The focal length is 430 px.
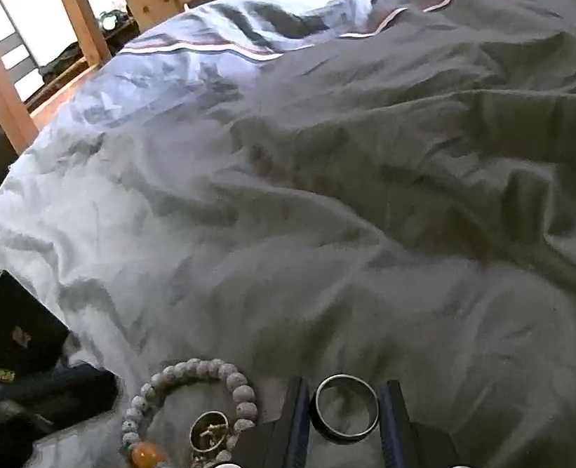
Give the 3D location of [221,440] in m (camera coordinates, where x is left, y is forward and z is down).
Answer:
(0.027, 0.151, 0.077)

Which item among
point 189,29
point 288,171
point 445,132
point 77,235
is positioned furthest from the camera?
point 189,29

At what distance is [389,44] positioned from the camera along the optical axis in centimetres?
33.0

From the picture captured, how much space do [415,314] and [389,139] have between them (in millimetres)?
93

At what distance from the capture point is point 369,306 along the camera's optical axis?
15.7 cm

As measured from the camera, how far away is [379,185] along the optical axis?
0.656ft

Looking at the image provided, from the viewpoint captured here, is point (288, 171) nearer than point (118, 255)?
Yes

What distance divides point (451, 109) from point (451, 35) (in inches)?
5.25

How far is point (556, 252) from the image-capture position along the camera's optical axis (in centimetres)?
13.8

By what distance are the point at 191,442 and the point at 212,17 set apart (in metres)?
0.510

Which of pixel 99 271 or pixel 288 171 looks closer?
pixel 288 171

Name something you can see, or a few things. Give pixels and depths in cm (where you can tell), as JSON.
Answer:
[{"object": "beaded bracelet", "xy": [189, 421]}, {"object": "duvet", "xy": [486, 230], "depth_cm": 16.4}, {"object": "band ring", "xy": [344, 407]}]

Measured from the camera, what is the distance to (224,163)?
0.281 meters

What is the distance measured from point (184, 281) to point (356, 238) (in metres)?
0.094

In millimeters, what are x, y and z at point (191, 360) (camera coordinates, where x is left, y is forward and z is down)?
(44, 187, 56)

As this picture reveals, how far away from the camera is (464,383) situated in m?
0.123

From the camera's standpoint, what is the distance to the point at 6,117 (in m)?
0.592

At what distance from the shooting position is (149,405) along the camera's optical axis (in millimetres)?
181
